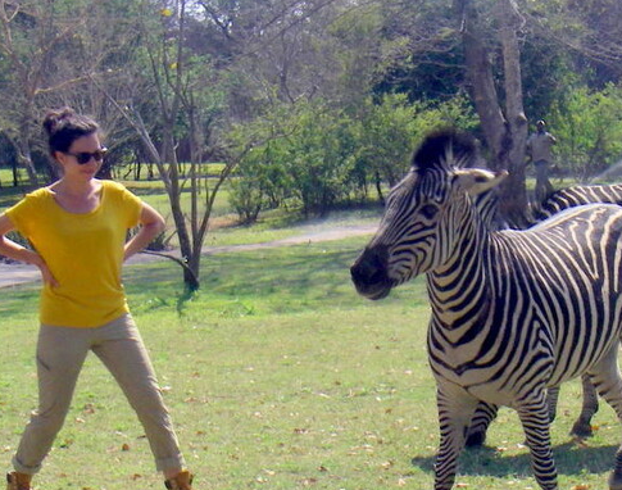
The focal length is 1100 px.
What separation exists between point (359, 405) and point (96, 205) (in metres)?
3.46

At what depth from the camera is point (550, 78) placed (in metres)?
31.7

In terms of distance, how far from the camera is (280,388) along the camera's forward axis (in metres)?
9.23

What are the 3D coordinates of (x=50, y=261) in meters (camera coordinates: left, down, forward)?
(1.30, 0.08, 5.56)

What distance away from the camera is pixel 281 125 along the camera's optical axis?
91.4 feet

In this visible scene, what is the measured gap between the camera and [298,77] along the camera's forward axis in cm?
3635

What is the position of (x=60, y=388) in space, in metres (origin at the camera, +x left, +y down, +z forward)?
(1.27, 0.73, 5.65)

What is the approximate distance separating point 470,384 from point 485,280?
18.7 inches

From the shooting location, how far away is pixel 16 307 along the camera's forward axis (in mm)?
15569

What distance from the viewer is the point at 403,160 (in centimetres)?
2896

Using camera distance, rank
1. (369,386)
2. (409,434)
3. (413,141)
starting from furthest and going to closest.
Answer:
1. (413,141)
2. (369,386)
3. (409,434)

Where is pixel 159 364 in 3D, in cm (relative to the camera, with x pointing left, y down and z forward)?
(142, 113, 1042)

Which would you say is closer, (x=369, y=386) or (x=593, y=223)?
(x=593, y=223)

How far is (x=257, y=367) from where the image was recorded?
10.2m

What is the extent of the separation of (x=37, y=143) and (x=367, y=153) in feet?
35.2

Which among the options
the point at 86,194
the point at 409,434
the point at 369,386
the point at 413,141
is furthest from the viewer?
the point at 413,141

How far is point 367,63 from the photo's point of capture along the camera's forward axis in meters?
25.0

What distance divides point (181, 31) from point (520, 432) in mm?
10250

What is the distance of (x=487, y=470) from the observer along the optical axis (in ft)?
21.8

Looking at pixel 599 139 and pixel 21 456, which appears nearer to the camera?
pixel 21 456

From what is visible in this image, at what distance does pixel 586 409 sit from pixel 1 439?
4.05m

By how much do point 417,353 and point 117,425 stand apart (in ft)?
11.6

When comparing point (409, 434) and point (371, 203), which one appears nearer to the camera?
point (409, 434)
